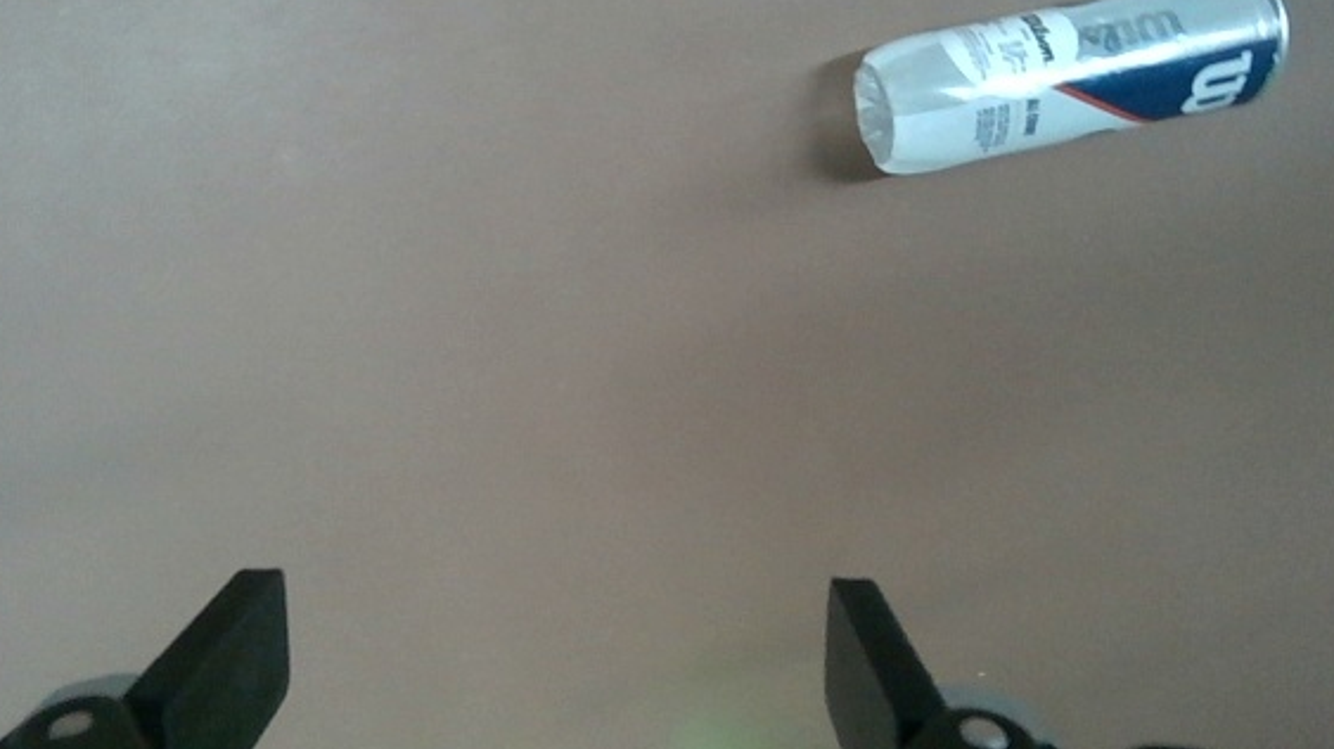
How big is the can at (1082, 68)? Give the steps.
True span: about 22.3 cm
Edges: (859, 116), (1288, 25)
Apparent span = sqrt((1288 - 859)^2 + (116 - 25)^2) = 439 px
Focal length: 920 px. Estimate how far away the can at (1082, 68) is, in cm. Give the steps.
Depth = focal length * true span / apparent span = 920 * 22.3 / 439 = 46.7 cm
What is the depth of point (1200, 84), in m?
0.486
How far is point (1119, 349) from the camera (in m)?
0.606
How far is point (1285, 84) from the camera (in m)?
0.565
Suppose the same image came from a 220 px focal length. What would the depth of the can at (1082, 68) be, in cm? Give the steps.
Depth = focal length * true span / apparent span = 220 * 22.3 / 439 = 11.2 cm
